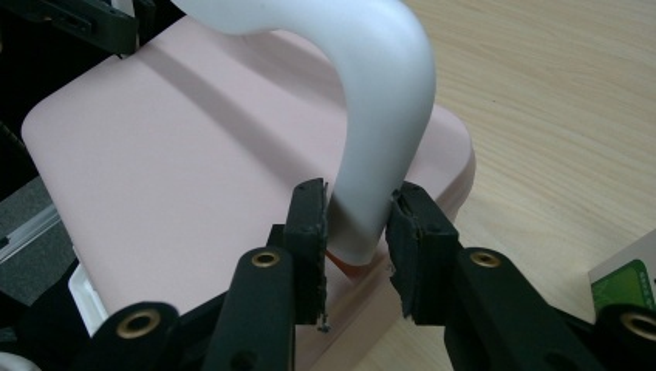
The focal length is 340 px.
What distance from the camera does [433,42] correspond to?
0.39 m

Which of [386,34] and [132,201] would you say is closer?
[386,34]

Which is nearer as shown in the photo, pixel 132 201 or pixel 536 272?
pixel 132 201

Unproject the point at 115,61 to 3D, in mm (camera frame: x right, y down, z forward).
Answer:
(-131, -77, 206)

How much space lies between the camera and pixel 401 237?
0.08 metres

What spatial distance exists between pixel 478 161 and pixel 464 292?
10.26 inches

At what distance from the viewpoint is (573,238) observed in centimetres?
24.7

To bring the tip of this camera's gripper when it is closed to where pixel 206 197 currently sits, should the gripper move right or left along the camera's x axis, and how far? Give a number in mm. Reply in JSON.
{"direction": "left", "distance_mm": 56}

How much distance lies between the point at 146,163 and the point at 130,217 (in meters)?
0.04

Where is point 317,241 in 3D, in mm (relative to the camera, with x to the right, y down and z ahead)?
(-2, 12, 72)

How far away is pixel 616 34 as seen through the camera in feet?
1.14

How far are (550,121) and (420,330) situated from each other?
22.3 cm

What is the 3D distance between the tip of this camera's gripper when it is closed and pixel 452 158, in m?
0.05

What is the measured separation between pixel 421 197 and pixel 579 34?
0.40 meters

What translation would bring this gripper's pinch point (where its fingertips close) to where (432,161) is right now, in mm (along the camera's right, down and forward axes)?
(33, -16, 22)

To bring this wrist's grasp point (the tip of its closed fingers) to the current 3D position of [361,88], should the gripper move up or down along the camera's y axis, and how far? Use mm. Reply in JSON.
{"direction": "up", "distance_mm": 29}

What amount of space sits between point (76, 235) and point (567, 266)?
0.956ft

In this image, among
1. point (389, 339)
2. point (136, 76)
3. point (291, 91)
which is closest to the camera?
point (291, 91)

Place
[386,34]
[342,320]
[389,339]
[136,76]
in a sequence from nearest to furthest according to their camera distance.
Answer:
[386,34], [342,320], [136,76], [389,339]

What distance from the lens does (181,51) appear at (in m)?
0.20

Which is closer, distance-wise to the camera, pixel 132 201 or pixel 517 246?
pixel 132 201

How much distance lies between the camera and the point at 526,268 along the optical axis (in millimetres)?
242

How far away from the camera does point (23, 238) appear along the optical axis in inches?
48.88

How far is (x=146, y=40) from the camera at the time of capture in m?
0.21

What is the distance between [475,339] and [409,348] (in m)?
0.19

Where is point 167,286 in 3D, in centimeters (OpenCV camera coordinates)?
(-4.8, 3.1, 10.0)

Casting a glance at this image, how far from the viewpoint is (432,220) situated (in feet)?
0.25
